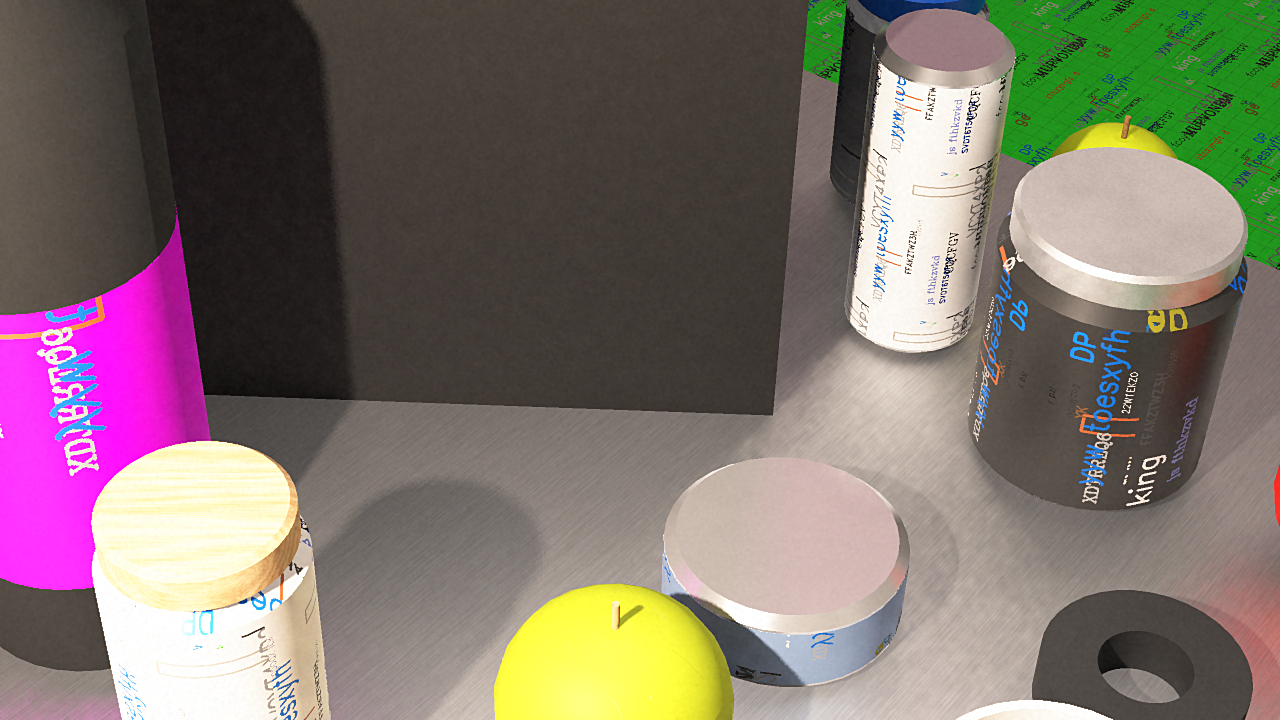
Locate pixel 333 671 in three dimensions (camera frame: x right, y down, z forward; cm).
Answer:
(-10.4, 10.6, 70.5)

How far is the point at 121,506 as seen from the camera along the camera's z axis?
57.5 cm

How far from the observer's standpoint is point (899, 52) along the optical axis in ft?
2.52

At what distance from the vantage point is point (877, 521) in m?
0.72

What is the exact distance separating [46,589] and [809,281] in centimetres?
35.0

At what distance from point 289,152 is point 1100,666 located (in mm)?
336

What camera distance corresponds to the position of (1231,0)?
2.44 m

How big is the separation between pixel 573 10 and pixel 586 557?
19.6cm

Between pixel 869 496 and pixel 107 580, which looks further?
pixel 869 496

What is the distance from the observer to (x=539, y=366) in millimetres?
799

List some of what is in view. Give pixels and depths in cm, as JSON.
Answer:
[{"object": "can", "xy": [788, 568], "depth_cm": 69.9}]

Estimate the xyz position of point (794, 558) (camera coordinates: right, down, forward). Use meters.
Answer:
(0.052, 0.067, 0.703)

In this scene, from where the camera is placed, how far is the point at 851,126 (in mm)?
891

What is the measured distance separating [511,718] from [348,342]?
213 mm

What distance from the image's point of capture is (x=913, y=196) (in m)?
0.79

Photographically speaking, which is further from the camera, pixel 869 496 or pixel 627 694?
pixel 869 496

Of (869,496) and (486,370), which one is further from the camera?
(486,370)

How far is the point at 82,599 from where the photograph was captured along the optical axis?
0.68 meters
